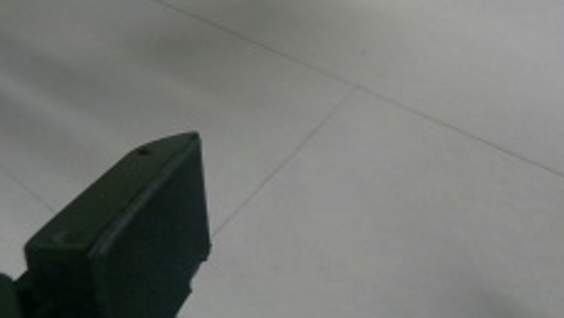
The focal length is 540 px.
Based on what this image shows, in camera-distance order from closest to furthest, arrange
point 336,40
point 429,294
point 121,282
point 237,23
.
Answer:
point 121,282, point 429,294, point 336,40, point 237,23

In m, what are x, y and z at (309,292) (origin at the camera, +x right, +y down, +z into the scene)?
(0.008, 0.035, 0.143)

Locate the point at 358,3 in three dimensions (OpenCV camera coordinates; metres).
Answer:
(0.032, -0.064, 0.216)

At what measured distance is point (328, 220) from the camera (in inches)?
6.12

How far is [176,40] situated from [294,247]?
0.114m

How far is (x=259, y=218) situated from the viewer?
16.2 cm

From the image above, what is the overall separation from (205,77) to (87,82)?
4.9 cm

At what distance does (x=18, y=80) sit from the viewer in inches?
9.15

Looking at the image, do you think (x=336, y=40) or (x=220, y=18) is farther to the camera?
(x=220, y=18)

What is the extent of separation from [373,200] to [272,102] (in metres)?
0.057

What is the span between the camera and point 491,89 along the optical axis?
0.171 m

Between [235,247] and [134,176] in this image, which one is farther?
[235,247]

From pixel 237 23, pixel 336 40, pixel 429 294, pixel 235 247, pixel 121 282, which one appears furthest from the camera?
pixel 237 23

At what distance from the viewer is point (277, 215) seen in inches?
6.33

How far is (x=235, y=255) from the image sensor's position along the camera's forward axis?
6.14 inches

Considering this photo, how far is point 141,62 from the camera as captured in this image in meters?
0.222

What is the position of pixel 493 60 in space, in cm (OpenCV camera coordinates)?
(7.5, -3.5, 17.9)

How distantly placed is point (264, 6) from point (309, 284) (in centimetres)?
13.0

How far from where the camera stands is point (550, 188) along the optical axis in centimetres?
14.3

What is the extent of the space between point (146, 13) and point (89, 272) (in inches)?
7.64

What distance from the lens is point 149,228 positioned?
0.081 metres

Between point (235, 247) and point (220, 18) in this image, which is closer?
point (235, 247)

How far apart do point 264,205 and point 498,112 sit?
0.263ft
